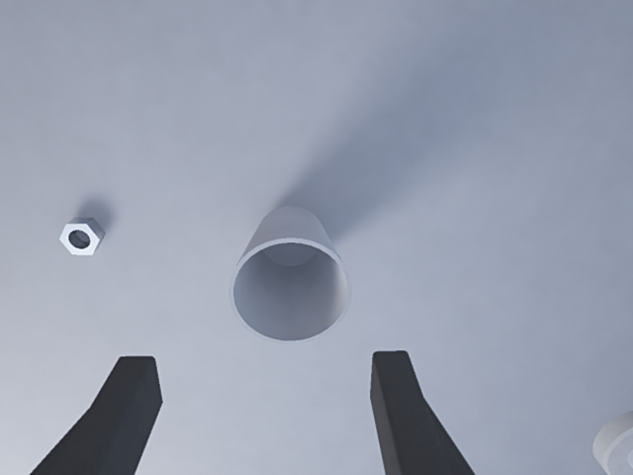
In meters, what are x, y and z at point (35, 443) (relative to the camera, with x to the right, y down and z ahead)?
(-0.279, 0.205, 0.438)

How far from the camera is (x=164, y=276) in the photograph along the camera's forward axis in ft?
1.22

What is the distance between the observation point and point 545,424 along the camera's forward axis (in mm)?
467

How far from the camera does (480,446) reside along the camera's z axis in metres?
0.48

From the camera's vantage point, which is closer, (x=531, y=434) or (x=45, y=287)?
(x=45, y=287)

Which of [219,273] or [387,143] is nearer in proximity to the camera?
[387,143]

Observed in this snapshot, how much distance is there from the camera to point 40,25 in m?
0.29

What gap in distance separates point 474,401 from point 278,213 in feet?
0.95

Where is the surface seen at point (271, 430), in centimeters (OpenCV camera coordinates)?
(-4.6, 19.7, 44.9)

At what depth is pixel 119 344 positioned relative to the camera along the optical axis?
39.6 cm

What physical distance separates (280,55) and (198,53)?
56 mm

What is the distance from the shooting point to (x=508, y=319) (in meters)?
0.41

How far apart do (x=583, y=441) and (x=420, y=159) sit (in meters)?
0.38

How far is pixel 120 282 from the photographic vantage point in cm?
37.0

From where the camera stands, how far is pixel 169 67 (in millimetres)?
305

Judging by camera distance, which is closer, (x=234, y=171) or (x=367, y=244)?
(x=234, y=171)

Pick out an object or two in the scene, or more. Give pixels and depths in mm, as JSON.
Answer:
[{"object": "nut", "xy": [76, 241], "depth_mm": 347}]

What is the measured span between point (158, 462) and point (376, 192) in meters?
0.36
